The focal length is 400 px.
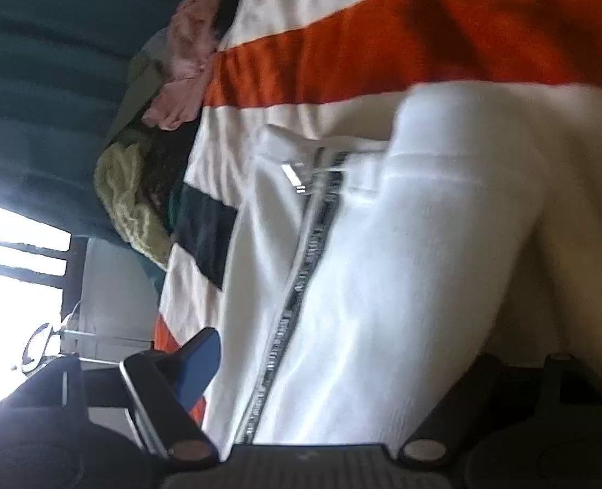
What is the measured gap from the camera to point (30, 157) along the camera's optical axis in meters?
1.310

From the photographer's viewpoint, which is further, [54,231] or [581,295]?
[54,231]

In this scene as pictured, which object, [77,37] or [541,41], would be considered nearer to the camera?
[541,41]

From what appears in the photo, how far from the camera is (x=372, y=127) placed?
0.221 metres

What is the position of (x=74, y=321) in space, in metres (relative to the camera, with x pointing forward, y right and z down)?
(1.552, -1.006, 0.345)

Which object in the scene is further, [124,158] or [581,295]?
[124,158]

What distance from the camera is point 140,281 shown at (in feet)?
5.370

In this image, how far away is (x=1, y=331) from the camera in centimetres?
154.5

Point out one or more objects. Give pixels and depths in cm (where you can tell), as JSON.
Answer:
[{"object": "trousers", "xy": [372, 283]}, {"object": "striped blanket", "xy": [490, 31], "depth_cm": 14.6}]

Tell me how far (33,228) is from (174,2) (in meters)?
1.196

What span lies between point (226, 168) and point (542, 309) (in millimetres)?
388

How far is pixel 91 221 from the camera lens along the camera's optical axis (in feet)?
4.693

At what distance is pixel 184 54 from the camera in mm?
1103

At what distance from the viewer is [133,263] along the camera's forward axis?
162.0 cm

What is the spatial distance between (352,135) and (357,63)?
5.4cm

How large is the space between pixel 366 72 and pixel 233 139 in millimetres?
235

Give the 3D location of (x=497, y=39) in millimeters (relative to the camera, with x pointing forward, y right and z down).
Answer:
(143, 85, -90)

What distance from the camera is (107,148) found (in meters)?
1.356
